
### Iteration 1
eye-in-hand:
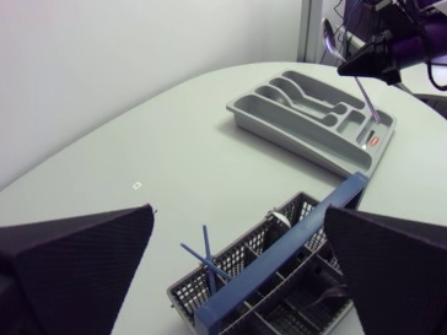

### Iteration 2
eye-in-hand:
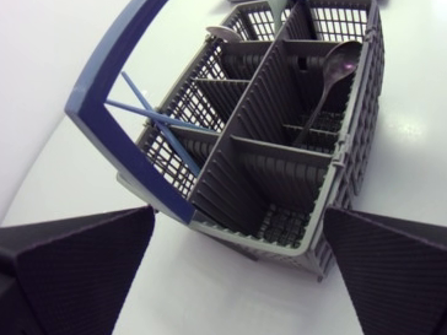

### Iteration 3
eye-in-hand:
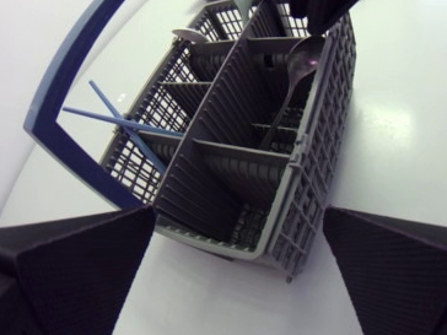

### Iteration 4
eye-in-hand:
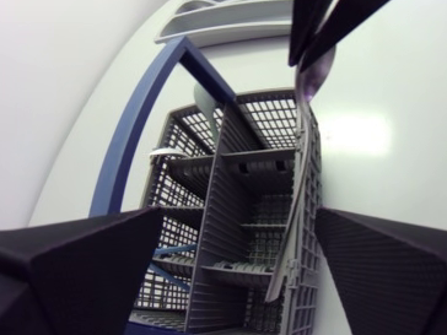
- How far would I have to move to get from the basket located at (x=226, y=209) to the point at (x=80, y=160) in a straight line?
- 47.6 centimetres.
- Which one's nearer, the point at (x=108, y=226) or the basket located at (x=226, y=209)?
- The point at (x=108, y=226).
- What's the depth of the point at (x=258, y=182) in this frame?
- 27.2 centimetres.
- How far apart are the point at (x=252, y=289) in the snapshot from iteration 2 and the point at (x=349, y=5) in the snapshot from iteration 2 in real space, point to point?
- 26.8 centimetres.
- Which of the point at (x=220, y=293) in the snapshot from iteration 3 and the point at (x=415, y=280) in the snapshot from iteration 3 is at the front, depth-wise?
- The point at (x=415, y=280) in the snapshot from iteration 3.
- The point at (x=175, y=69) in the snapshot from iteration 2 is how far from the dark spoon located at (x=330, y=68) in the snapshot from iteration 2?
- 34.0 centimetres.
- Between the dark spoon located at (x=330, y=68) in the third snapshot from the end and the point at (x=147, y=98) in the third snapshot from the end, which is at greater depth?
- The point at (x=147, y=98) in the third snapshot from the end.
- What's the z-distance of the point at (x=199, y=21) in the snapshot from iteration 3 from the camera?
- 26.0 centimetres.
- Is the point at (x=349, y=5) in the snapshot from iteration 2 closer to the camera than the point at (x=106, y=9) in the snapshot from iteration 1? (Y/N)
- Y.
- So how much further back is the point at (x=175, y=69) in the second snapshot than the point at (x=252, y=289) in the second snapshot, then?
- 23.9 centimetres.
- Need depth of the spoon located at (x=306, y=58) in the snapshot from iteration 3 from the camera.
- 19.1 centimetres.
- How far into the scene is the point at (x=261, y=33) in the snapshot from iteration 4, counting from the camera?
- 46.2 centimetres.
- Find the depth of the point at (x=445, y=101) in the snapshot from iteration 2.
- 22.6 centimetres.
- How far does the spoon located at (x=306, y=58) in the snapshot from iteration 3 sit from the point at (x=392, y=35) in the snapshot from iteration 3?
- 20.0 centimetres.
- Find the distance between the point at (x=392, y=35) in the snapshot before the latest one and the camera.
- 28.2 centimetres.
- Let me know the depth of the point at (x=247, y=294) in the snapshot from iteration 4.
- 28.1 centimetres.
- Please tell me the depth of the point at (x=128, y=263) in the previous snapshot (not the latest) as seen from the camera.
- 8.6 centimetres.
